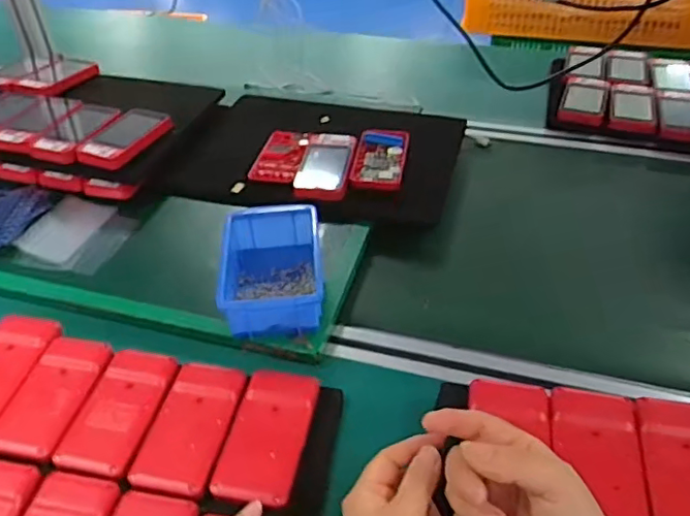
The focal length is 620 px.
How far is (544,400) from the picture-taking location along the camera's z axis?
49.3 centimetres

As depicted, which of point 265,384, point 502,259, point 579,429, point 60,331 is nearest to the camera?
point 579,429

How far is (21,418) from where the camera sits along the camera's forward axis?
53.4cm

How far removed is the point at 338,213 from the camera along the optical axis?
0.784 m

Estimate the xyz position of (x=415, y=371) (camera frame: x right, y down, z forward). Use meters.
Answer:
(0.066, 0.106, 0.582)

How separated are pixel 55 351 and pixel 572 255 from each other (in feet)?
1.707

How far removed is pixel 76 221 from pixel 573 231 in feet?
1.887

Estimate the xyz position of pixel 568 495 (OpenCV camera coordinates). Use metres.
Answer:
(0.125, 0.133, 0.345)

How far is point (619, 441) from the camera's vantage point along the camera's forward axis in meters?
0.460

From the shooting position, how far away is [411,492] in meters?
0.382

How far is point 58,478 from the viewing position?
1.599 feet

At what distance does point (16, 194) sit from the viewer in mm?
780

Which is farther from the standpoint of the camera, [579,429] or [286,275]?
[286,275]

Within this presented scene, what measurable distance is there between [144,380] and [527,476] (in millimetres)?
354

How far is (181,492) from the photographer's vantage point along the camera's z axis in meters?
0.480

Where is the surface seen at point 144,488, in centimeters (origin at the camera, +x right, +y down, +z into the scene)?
(-15.6, 17.9, 48.1)

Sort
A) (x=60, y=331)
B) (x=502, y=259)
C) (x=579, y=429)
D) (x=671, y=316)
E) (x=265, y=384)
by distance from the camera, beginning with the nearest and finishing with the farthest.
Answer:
1. (x=579, y=429)
2. (x=265, y=384)
3. (x=60, y=331)
4. (x=502, y=259)
5. (x=671, y=316)

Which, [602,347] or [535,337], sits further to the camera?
[535,337]

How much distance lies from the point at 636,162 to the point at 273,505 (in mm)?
617

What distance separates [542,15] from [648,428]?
1922 mm

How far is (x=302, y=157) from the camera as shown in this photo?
827 millimetres

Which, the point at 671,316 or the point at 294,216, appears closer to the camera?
the point at 294,216

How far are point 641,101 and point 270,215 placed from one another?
717mm
